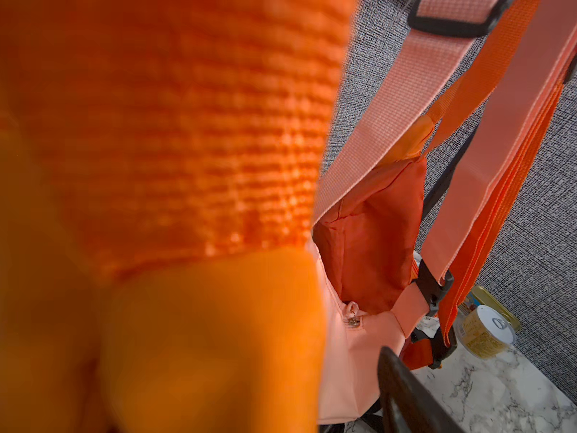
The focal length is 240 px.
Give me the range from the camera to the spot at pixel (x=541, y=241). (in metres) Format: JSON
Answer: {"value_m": 0.498}
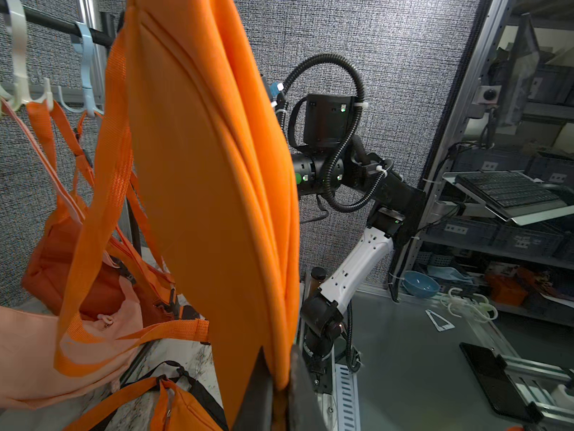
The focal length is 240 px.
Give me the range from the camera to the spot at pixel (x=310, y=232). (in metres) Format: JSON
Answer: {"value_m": 0.812}
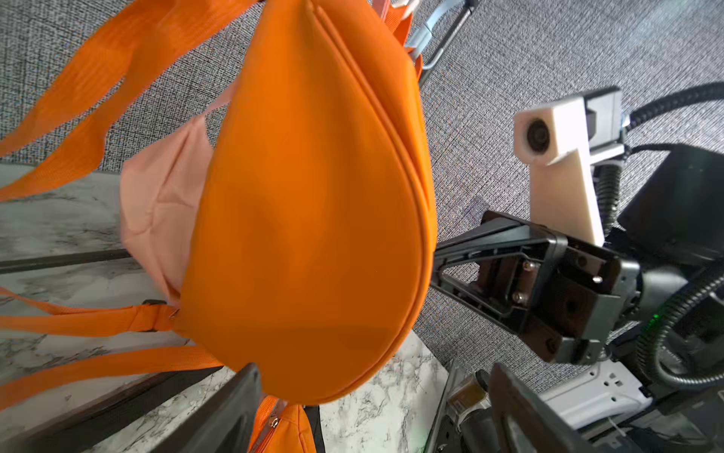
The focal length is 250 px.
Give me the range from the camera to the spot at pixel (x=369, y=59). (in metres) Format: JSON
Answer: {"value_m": 0.103}
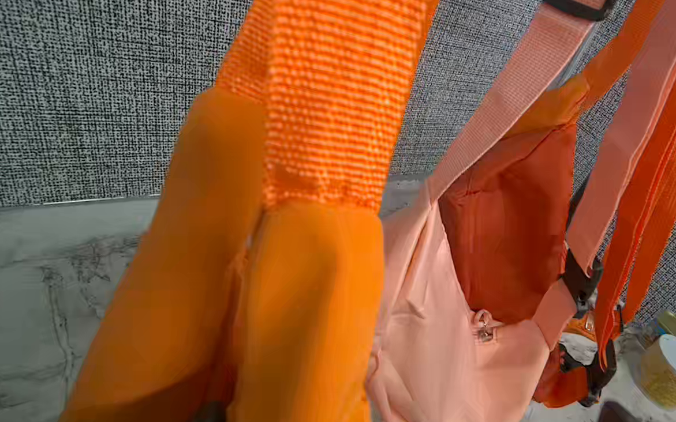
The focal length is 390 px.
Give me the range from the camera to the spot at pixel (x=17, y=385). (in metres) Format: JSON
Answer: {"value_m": 0.355}
